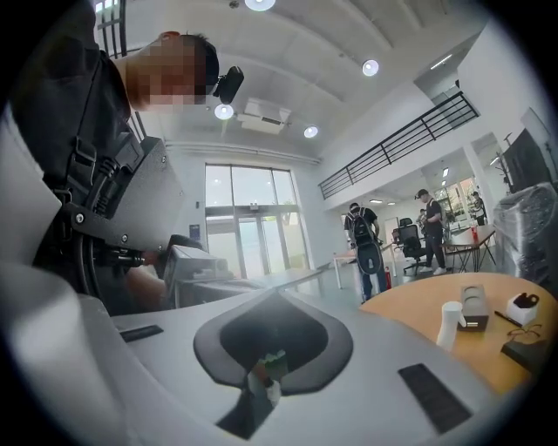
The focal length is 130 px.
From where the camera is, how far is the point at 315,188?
7801mm

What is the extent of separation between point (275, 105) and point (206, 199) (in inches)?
196.55

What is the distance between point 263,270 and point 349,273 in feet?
11.932

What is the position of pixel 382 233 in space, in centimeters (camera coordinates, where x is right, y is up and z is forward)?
(823.3, -95.7, 889.0)

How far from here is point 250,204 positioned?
6.134m

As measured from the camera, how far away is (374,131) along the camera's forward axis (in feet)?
14.741

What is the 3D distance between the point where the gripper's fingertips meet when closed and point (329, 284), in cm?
490.4

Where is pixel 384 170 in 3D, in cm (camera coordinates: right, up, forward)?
(438.5, 212.2, 443.1)

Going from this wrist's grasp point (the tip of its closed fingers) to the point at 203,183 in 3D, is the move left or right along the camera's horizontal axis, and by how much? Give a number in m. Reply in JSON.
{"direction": "left", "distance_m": 3.218}

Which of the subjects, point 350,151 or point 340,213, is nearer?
point 350,151

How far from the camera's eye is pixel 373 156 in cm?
477.6

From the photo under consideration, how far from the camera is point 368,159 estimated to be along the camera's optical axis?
5046 millimetres

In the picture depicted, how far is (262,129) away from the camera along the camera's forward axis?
208.21 inches

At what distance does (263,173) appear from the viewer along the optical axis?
22.536ft

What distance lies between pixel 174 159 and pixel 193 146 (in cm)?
101.1

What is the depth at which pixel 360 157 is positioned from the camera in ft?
17.255

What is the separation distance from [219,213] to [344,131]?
7628mm

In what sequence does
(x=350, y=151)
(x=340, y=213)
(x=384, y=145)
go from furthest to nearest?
1. (x=340, y=213)
2. (x=350, y=151)
3. (x=384, y=145)

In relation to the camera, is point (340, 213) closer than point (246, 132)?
No

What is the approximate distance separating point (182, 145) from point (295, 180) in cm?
587.2

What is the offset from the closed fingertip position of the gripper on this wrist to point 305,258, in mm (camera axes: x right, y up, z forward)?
(1439, -1952, 6736)

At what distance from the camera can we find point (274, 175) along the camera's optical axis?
7166 millimetres

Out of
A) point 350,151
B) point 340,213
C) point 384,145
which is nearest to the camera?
point 384,145

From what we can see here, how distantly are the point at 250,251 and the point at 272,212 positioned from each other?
2.173 m

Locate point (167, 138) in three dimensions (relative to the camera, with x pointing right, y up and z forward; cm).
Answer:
(-466.6, 349.4, 398.3)

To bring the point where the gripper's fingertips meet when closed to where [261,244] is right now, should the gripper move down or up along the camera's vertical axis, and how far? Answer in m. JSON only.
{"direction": "down", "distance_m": 1.020}

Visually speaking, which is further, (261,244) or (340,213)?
(340,213)
